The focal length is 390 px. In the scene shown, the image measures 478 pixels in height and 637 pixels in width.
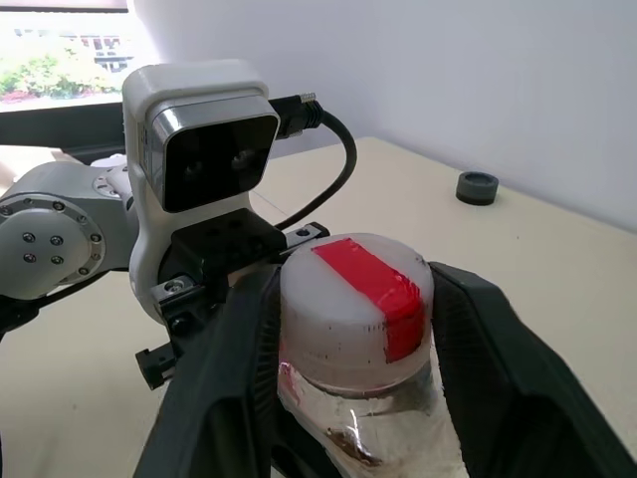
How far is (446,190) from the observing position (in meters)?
0.664

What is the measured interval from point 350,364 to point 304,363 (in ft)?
0.040

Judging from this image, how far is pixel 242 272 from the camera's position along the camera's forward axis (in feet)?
0.509

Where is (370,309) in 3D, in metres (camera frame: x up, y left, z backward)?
(-0.014, -0.012, -0.082)

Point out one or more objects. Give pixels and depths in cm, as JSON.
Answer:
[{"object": "red-and-white cap", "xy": [356, 300], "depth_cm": 8.5}]

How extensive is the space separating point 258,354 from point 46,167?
22.2 cm

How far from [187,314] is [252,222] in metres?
0.050

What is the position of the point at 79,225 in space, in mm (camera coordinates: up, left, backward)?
(8, 126, -209)

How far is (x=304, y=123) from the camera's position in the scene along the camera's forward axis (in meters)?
0.170

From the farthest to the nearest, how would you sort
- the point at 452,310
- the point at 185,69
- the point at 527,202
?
the point at 527,202
the point at 185,69
the point at 452,310

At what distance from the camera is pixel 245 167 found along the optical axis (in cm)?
15.5

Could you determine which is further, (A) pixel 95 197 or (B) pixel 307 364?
(A) pixel 95 197

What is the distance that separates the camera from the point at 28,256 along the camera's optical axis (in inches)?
8.31

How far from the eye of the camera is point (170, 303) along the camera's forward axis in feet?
0.473

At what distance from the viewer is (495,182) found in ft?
2.033

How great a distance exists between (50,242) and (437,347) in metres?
0.208

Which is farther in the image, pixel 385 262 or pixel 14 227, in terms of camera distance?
pixel 14 227

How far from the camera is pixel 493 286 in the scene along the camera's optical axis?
0.258ft
